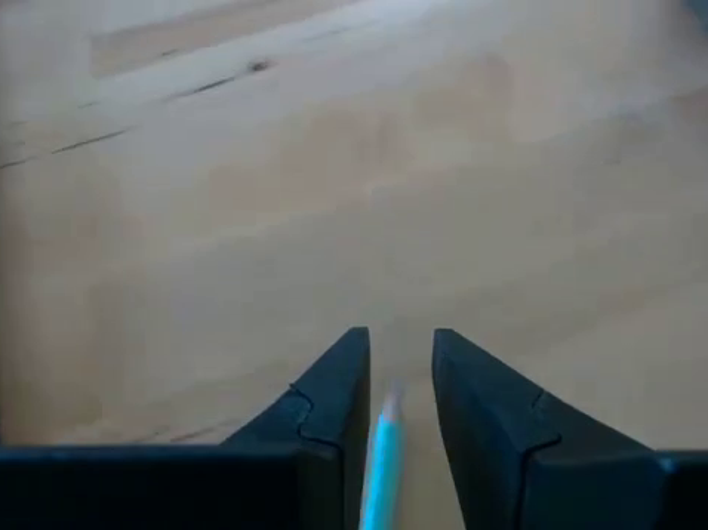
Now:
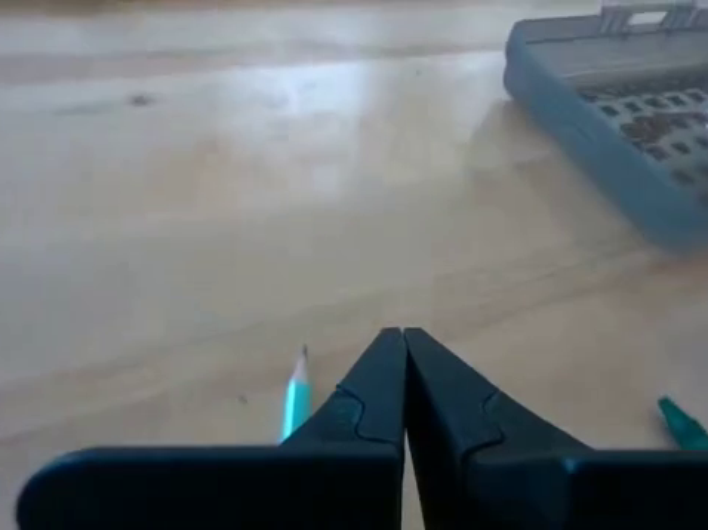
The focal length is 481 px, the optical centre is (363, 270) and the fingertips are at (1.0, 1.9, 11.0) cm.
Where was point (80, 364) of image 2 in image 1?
[254, 365]
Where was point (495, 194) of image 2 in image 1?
[651, 142]
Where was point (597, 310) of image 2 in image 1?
out of view
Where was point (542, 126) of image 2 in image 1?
out of view
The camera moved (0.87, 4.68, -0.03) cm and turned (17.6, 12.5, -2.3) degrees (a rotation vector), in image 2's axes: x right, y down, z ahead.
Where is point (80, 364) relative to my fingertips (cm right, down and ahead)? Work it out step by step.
In image 1: (254, 365)
Lens distortion: small
With the camera's turn undone = (254, 365) rotated by (-17.6, -12.5, 2.3) degrees = (105, 543)
Shift in y = 543 − 364 = 179 px
Pixels from centre = 543 − 270 = 273 px
Depth = (focal length × move down − pixels from centre × move ahead) / shift = (481 × 4.68 − 273 × (-0.03)) / 179 = (2251.08 − (-8.19)) / 179 = 2259.27 / 179 = 12.6 cm
Right of the camera = (x − centre x) × depth / focal length = (80 − 363) × 12.6 / 481 = -7.4 cm
Down from the camera = (y − centre y) × depth / focal length = (364 − 270) × 12.6 / 481 = 2.5 cm
From the fingertips = (right, down, depth) − fingertips = (-7.4, 2.5, 12.6) − (1.0, 1.9, 11.0) = (-8.4, 0.6, 1.6) cm
If I closed now, would that point be between the fingertips? no
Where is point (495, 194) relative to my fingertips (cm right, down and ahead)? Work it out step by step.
In image 1: (651, 142)
Lens distortion: small
With the camera's turn undone = (651, 142) rotated by (-17.6, -12.5, 2.3) degrees = (518, 306)
Shift in y = 306 − 194 = 112 px
Pixels from centre = 306 − 270 = 36 px
Depth = (focal length × move down − pixels from centre × move ahead) / shift = (481 × 4.68 − 36 × (-0.03)) / 112 = (2251.08 − (-1.08)) / 112 = 2252.16 / 112 = 20.1 cm
Right of the camera = (x − centre x) × depth / focal length = (495 − 363) × 20.1 / 481 = 5.5 cm
Down from the camera = (y − centre y) × depth / focal length = (194 − 270) × 20.1 / 481 = -3.2 cm
From the fingertips = (right, down, depth) − fingertips = (5.5, -3.2, 20.1) − (1.0, 1.9, 11.0) = (4.5, -5.1, 9.1) cm
If I closed now, would that point be between the fingertips? no
